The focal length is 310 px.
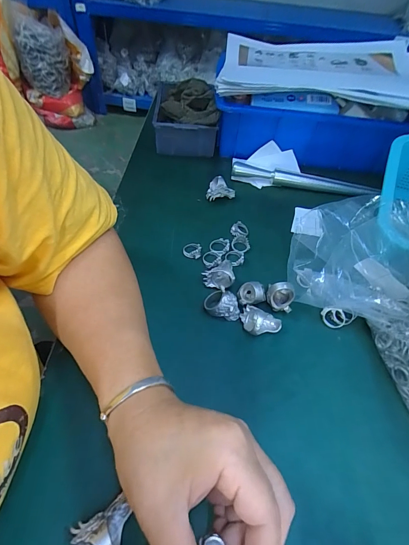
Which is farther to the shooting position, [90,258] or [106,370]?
[90,258]

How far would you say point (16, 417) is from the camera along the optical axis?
19.2 cm

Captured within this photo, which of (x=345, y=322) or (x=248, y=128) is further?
(x=248, y=128)

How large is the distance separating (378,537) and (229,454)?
0.513 feet

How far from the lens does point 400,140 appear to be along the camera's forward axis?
383 mm

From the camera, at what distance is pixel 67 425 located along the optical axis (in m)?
0.255

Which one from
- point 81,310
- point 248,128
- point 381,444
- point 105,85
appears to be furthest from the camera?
point 105,85

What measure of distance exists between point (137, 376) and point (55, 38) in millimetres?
2705

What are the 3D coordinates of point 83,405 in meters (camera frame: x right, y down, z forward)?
(-0.101, 0.111, 0.261)

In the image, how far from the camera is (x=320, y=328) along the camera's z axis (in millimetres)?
324

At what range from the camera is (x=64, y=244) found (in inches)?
8.89

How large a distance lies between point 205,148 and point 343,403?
38.7cm

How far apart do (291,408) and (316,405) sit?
0.075 ft

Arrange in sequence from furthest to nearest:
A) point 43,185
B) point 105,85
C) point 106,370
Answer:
point 105,85
point 106,370
point 43,185

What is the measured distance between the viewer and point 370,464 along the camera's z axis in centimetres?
25.0

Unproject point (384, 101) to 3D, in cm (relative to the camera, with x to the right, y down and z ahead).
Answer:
(22.5, -21.5, 39.2)

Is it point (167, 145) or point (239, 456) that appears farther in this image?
point (167, 145)

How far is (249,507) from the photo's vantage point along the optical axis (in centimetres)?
15.4

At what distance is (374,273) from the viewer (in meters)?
0.318

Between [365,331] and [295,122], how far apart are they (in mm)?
299

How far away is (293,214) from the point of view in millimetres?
423

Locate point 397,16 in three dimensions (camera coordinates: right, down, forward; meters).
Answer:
(0.880, -1.171, 1.429)

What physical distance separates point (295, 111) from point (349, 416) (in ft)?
1.256
